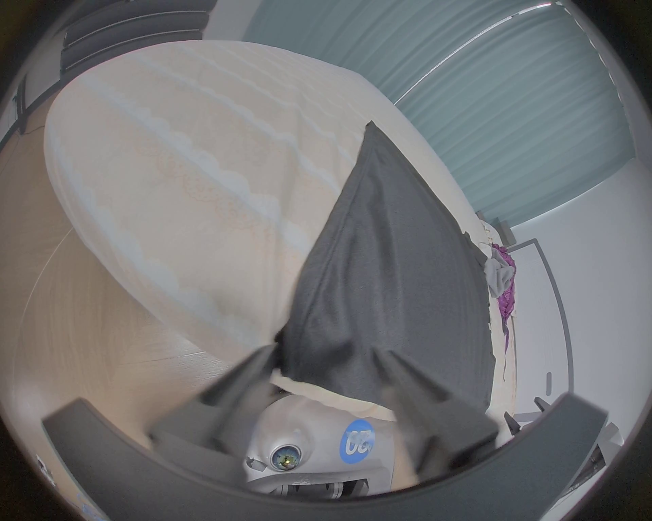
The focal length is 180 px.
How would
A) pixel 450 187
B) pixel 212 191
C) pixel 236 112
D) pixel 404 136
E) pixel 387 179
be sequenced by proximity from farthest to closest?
pixel 450 187 > pixel 404 136 > pixel 387 179 > pixel 236 112 > pixel 212 191

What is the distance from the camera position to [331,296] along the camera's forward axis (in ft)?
0.397

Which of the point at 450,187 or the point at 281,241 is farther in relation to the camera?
the point at 450,187

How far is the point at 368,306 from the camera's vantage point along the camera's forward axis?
0.455 feet

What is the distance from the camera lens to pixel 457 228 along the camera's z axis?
0.417 metres

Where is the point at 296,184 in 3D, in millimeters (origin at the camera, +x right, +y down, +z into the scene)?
(-24, -63, 140)

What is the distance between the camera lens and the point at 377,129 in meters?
0.308

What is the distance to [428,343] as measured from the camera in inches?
7.02

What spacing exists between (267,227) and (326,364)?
99 millimetres

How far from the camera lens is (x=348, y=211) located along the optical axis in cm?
15.6

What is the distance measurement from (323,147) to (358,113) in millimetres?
256

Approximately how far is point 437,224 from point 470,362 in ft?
0.922

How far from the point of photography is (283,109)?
17.0cm

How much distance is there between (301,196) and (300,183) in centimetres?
1.4

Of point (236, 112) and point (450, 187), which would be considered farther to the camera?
point (450, 187)

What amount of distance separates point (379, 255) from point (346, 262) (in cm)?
4.4

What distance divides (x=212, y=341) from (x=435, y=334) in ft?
0.777

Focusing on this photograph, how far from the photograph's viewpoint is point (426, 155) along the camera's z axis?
0.619m

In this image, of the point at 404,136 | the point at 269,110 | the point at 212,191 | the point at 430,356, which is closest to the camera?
the point at 212,191

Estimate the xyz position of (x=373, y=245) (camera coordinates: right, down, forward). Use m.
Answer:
(0.046, -0.013, 0.164)

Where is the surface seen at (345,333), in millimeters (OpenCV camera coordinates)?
(14, 52, 118)

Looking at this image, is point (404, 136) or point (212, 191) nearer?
point (212, 191)

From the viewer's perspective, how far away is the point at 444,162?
1.275 meters
